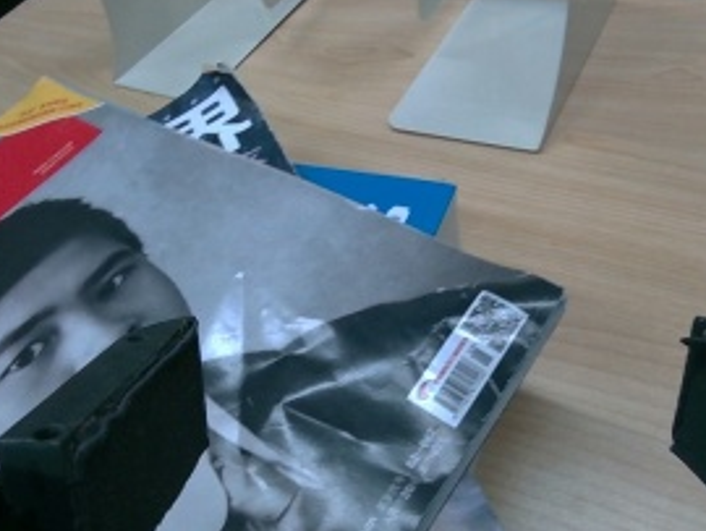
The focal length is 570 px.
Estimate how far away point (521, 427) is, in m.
0.194
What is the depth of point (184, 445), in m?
0.087
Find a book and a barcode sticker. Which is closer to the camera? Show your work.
Book: at (87, 228), depth: about 20.9 cm
Barcode sticker: at (448, 385), depth: about 14.6 cm
Depths: 14.6 < 20.9
Answer: barcode sticker
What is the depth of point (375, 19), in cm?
36.9
